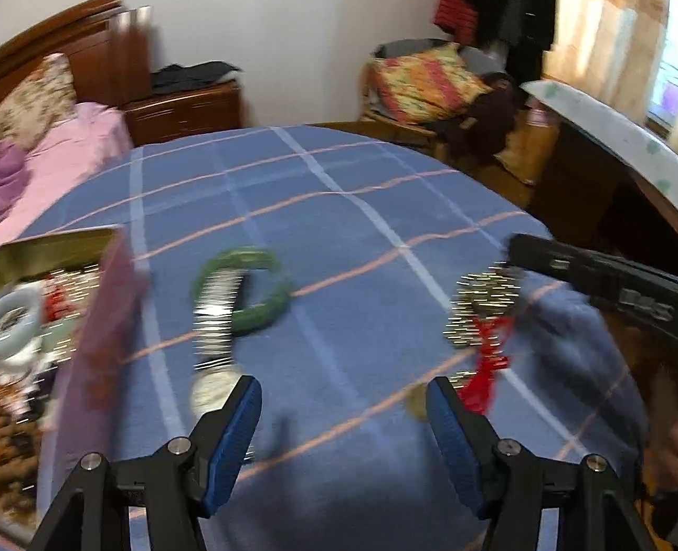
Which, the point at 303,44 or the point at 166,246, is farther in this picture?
the point at 303,44

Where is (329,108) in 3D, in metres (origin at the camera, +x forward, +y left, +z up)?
(1.827, 0.062, 1.045)

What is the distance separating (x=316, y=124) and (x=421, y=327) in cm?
195.5

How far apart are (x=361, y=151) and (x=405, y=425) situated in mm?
302

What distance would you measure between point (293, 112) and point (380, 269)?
1.84 metres

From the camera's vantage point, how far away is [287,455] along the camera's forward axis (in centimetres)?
13.6

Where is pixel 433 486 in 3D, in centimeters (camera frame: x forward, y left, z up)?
(12.8, -4.6, -10.2)

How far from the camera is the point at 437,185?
0.32 metres

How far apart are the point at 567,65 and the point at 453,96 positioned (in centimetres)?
101.9

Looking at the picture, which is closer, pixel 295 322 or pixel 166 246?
pixel 295 322

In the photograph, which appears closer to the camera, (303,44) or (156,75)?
(156,75)

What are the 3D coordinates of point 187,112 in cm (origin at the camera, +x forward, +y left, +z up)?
(115.8, 64.8, 71.6)

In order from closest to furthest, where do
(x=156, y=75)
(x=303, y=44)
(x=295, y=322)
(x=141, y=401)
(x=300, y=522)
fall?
(x=300, y=522), (x=141, y=401), (x=295, y=322), (x=156, y=75), (x=303, y=44)

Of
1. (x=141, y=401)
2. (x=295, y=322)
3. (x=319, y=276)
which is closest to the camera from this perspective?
(x=141, y=401)

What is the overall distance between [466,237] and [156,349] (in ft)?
0.82

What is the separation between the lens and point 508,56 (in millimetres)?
1229

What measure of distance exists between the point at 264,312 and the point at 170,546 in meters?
0.15

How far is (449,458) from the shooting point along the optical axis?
81mm

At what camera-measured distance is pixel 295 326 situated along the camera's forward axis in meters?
0.19

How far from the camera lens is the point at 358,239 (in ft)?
0.81

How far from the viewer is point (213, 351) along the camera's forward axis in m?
0.17

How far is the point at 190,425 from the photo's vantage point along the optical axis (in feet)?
0.46

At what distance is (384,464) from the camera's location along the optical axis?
0.447 feet
